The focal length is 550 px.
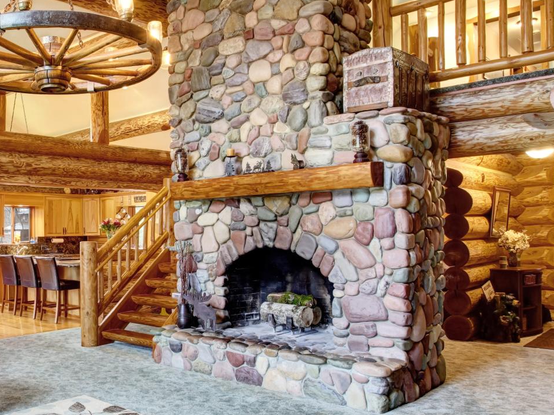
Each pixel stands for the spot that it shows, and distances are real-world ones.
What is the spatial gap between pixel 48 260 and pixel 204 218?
12.3 feet

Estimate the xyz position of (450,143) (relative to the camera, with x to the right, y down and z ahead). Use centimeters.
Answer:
(162, -60, 508)

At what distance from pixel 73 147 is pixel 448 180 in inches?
229

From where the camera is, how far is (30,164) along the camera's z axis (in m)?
8.38

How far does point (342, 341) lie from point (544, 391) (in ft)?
5.57

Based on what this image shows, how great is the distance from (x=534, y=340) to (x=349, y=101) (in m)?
4.07

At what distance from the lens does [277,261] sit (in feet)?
18.7

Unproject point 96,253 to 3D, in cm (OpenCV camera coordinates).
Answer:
(-213, 54, 644)

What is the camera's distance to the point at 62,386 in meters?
4.80

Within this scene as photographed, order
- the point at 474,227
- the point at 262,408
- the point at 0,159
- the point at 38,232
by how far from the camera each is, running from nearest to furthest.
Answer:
1. the point at 262,408
2. the point at 474,227
3. the point at 0,159
4. the point at 38,232

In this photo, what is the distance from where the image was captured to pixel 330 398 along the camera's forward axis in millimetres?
4264

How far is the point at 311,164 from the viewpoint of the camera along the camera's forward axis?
472 centimetres

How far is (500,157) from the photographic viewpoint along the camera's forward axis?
25.3 ft

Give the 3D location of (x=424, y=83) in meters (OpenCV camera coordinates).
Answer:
(1.34, -1.12, 4.93)

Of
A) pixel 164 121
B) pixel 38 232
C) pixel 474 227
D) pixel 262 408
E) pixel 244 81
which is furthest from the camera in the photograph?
pixel 38 232

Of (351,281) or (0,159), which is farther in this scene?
(0,159)

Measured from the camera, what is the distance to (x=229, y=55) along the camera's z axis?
17.5 ft

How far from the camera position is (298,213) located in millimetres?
4832

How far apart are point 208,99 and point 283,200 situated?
1.38 metres

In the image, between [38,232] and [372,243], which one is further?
[38,232]

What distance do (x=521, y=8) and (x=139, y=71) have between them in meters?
3.27

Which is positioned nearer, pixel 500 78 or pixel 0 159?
pixel 500 78

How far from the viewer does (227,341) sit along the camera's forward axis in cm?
500
